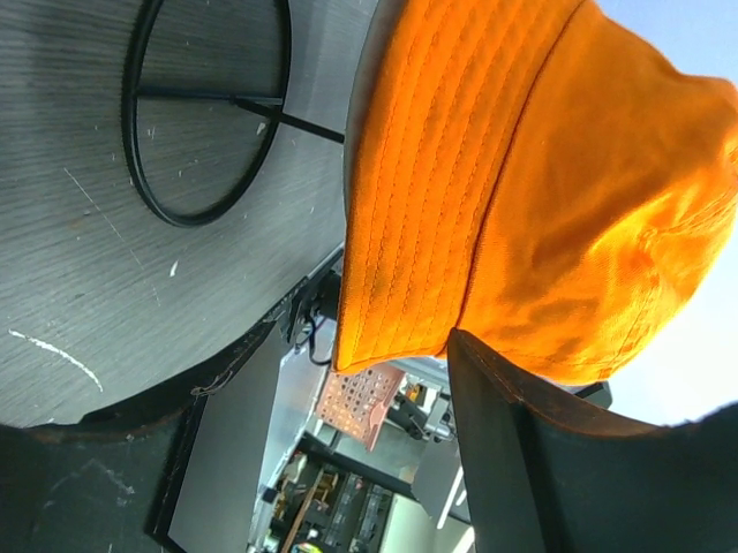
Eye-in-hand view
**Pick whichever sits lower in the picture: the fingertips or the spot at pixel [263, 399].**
the spot at pixel [263, 399]

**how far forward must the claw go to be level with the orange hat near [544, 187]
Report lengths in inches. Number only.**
1.7

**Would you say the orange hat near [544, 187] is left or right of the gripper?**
right

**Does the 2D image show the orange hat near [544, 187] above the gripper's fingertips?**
yes

